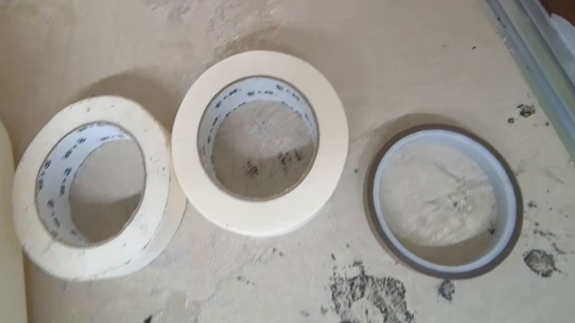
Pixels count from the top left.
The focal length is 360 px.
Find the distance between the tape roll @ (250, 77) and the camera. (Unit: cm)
The camera is 24.7 cm from the tape roll @ (250, 77).

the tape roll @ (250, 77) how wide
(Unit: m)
About 0.114 m across.

